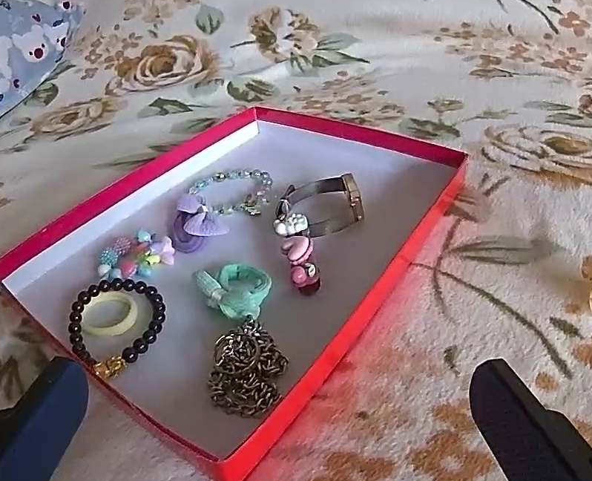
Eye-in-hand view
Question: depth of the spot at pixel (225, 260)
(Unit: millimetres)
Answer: ~289 millimetres

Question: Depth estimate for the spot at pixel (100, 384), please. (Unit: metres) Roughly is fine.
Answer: ~0.19 metres

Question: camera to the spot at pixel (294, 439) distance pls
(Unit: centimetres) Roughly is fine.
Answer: ~18 centimetres

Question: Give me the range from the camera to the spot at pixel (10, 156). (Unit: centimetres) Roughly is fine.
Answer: ~52 centimetres

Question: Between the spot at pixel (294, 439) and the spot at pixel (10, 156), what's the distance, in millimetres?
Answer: ~547 millimetres

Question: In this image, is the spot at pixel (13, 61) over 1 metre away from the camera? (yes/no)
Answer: no

